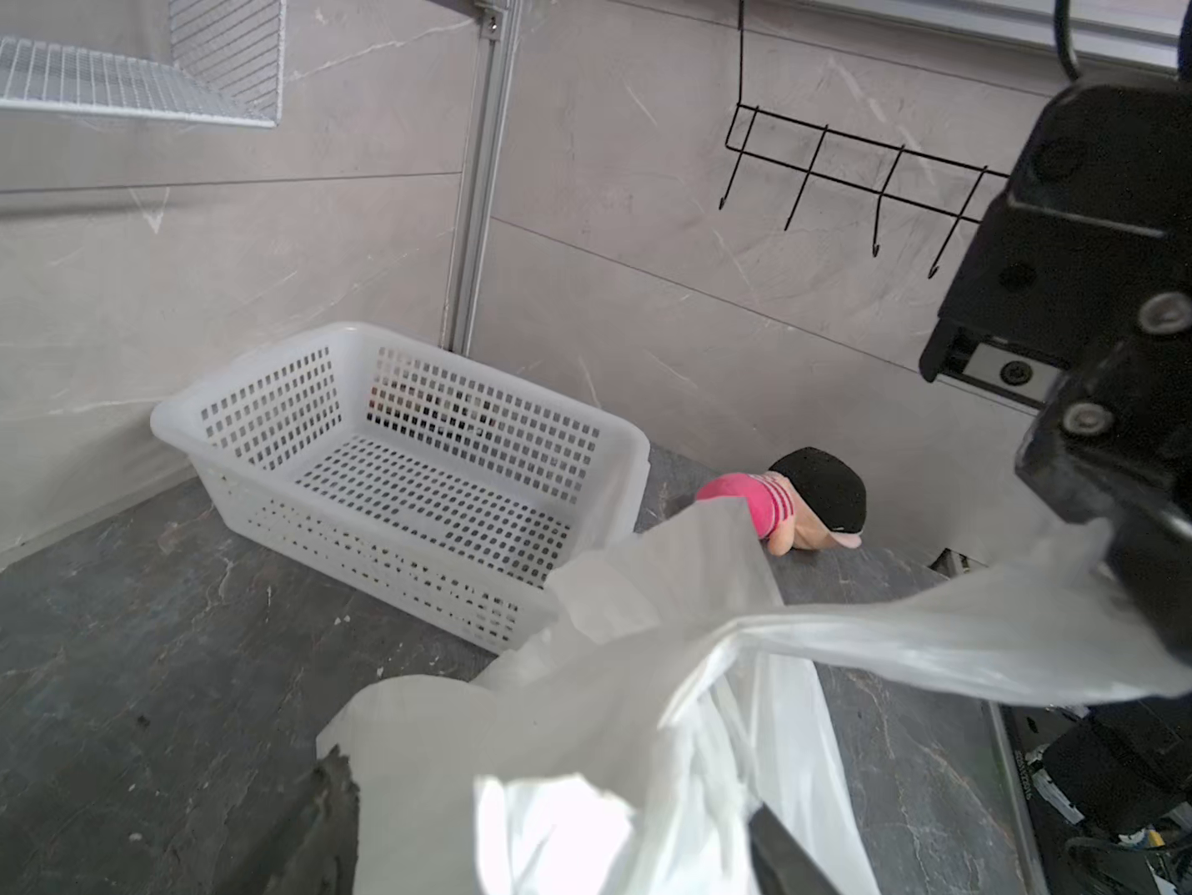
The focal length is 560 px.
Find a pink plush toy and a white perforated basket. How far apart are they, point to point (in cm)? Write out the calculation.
Pink plush toy: at (809, 477), depth ≈ 61.2 cm
White perforated basket: at (420, 474), depth ≈ 58.3 cm
Offset across the image ≈ 42.0 cm
Depth offset = 61.2 - 58.3 = 2.9 cm
Distance = √(offset across the image² + depth offset²) = √(42.0² + 2.9²) = 42.1 cm
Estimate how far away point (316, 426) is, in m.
0.582
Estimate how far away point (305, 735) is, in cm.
35.2
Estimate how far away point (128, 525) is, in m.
0.458
